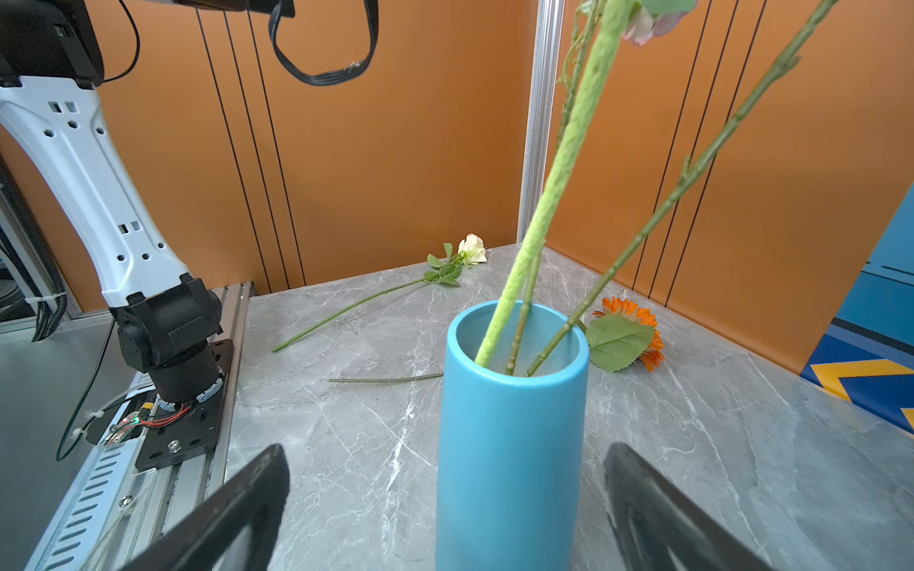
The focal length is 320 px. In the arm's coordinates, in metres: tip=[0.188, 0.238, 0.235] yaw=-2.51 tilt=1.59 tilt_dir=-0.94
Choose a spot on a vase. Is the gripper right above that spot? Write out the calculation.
Vase: at (509, 445)
Spot straight below the gripper: below the picture
Error right in the picture ≈ 0.032 m
Error up in the picture ≈ 0.036 m
Picture right, in the arm's axes = (cos(yaw), sin(yaw)) = (cos(-2.51), sin(-2.51)) = (-0.807, -0.590)
Picture up, in the arm's axes = (-sin(yaw), cos(yaw)) = (0.590, -0.807)
Move = error right * picture right + error up * picture up = 0.032 * (-0.807, -0.590) + 0.036 * (0.590, -0.807) = (-0.005, -0.048) m
Target = tip + move = (0.188, 0.238) + (-0.005, -0.048) = (0.183, 0.190) m
Length of the move = sqrt((-0.005)^2 + (-0.048)^2) = 0.048 m
Lined up (within 0.02 m)? 0.048 >= 0.02, so no
